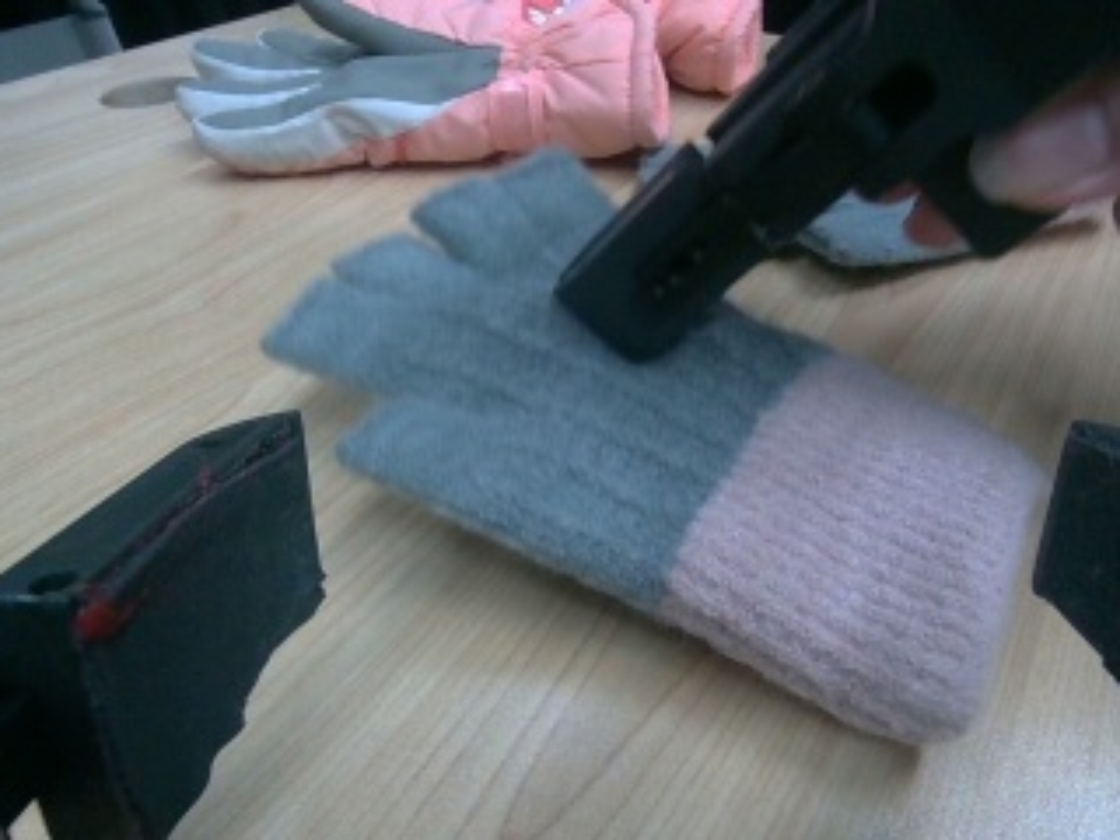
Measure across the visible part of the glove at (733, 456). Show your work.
Real span ≈ 15.5 cm
Edges: (349, 255), (1010, 601)
Span in pixels = √((1010 - 349)² + (601 - 255)²) = 746 px
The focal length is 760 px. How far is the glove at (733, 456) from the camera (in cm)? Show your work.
Distance = focal length × real span / span in pixels = 760 × 15.5 / 746 = 15.8 cm
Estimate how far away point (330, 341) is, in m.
0.16
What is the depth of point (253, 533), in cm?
7.9
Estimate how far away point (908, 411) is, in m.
0.16
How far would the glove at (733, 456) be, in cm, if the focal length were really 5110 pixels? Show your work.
Distance = focal length × real span / span in pixels = 5110 × 15.5 / 746 = 106.2 cm
